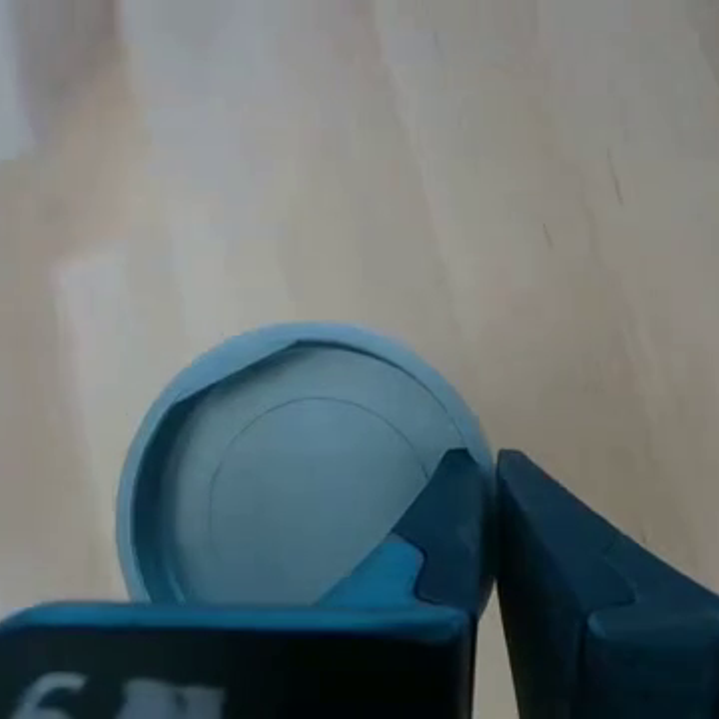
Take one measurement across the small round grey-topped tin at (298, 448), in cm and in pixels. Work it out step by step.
Physical span ≈ 6.4 cm
Edge pixels: (125, 576), (419, 360)
Span in the image = sqrt((419 - 125)^2 + (576 - 360)^2) = 365 px
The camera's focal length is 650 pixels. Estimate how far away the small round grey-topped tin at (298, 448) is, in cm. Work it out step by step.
Depth = focal length * physical span / span in the image = 650 * 6.4 / 365 = 11.4 cm
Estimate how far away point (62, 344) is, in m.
0.237
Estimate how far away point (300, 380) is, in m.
0.116
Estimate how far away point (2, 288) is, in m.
0.245
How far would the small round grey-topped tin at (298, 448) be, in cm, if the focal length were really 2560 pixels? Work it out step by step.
Depth = focal length * physical span / span in the image = 2560 * 6.4 / 365 = 44.9 cm
